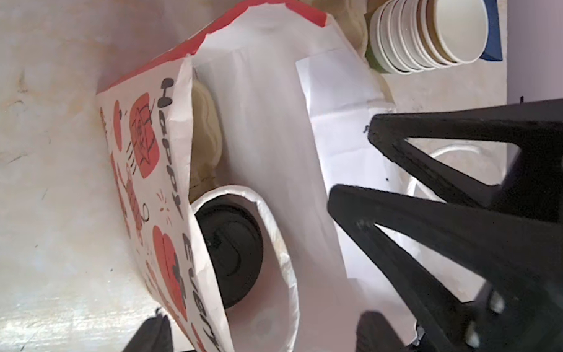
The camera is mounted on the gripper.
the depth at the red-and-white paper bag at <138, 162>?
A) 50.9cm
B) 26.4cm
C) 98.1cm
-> B
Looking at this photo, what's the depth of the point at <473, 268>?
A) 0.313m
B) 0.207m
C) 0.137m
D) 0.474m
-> C
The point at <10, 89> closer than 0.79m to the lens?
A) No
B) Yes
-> B
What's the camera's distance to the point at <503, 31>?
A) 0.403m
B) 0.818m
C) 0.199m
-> B
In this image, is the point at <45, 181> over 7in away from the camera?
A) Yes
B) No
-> A
